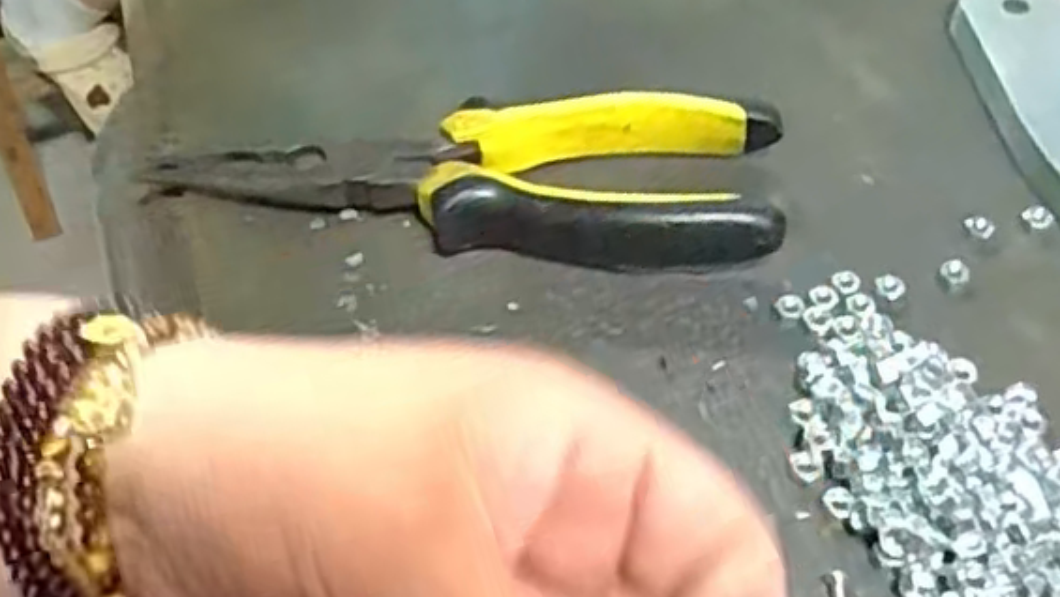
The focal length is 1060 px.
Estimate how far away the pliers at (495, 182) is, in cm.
32.0
